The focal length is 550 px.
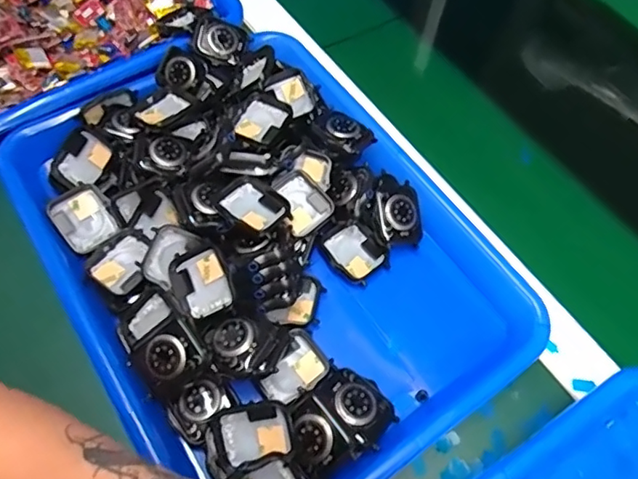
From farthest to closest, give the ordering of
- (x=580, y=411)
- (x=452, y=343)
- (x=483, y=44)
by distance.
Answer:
(x=483, y=44), (x=452, y=343), (x=580, y=411)

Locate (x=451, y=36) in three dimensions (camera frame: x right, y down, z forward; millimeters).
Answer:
(230, -352, 939)

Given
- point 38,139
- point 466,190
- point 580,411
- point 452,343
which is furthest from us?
point 466,190

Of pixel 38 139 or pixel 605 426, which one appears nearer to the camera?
pixel 605 426

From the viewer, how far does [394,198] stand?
1.254 ft

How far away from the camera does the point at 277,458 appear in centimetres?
30.2

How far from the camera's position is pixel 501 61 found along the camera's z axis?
0.960 metres

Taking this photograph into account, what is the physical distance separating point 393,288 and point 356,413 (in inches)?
3.68

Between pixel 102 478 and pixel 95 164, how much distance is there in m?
0.234

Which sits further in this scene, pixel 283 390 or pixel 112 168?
pixel 112 168

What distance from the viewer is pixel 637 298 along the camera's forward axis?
1.074 m

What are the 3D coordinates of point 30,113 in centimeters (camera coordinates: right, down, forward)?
(-20.9, -9.2, 40.2)

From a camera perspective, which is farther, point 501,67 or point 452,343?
point 501,67

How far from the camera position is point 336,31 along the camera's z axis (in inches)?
35.49

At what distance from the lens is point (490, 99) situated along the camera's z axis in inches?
40.15

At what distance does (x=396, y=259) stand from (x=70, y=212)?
0.225 metres

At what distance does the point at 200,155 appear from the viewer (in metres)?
0.374

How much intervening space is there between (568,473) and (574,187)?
85.8 centimetres

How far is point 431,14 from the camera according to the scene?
910 mm

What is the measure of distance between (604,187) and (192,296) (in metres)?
0.939

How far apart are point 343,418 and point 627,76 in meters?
0.614

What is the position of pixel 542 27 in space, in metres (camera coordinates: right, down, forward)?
(0.297, -0.281, 0.718)

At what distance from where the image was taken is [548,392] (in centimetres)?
36.0
